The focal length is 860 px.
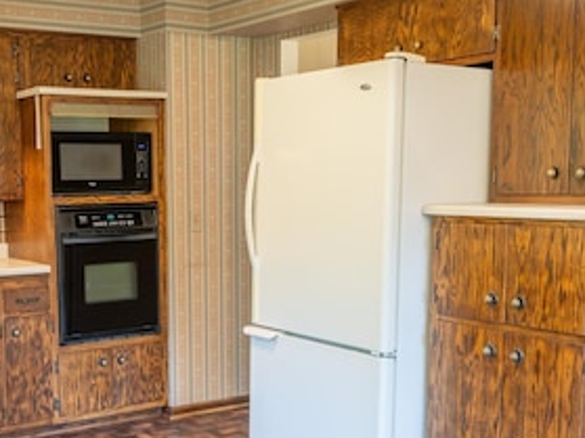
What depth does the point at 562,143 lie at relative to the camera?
3254 mm

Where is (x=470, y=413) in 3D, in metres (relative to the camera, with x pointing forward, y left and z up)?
(3.18, -0.64, -0.71)

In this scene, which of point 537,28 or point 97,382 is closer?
point 537,28

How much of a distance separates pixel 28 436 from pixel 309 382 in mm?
1700

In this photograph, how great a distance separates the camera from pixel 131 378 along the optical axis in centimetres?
466

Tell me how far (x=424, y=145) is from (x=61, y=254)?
2.04m

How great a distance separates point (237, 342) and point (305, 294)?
1.61 m

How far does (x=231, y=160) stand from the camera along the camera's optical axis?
16.4 feet

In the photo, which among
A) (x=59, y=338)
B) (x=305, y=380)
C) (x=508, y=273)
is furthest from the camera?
(x=59, y=338)

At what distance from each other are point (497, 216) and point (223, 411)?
96.4 inches

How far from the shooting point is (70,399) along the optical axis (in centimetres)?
443

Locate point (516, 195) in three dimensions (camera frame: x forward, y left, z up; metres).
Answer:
(3.42, -0.84, 0.08)

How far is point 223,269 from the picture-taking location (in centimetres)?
501

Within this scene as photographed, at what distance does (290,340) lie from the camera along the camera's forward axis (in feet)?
12.1

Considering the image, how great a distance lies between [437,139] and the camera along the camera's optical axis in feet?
10.9

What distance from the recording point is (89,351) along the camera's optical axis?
449 centimetres

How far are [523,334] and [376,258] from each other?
59cm

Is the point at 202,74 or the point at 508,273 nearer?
the point at 508,273

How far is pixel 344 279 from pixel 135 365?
177cm

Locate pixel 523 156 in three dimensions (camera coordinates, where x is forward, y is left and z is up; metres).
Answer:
(3.39, -0.85, 0.23)

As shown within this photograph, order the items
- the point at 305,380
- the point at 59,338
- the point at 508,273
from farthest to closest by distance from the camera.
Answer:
the point at 59,338 → the point at 305,380 → the point at 508,273

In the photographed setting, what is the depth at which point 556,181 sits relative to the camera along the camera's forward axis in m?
3.27

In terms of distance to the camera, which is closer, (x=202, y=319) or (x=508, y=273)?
(x=508, y=273)
